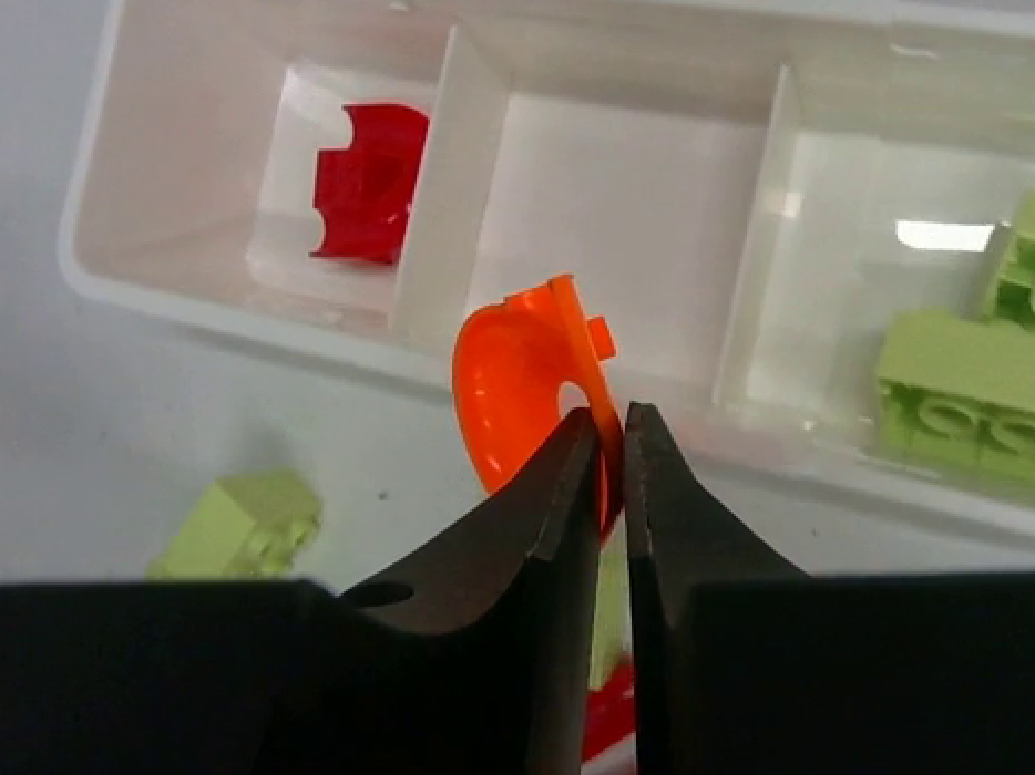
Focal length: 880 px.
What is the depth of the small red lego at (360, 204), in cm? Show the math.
True size ≈ 4.7 cm
Endpoints: (351, 258), (379, 105)
Size in the image = √((379 − 351)² + (258 − 105)²) = 156 px
Distance from the camera = focal length × true size ÷ size in the image = 880 × 4.7 ÷ 156 = 26.5 cm
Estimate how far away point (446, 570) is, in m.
0.080
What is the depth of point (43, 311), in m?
0.307
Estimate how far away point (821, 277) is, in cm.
23.4
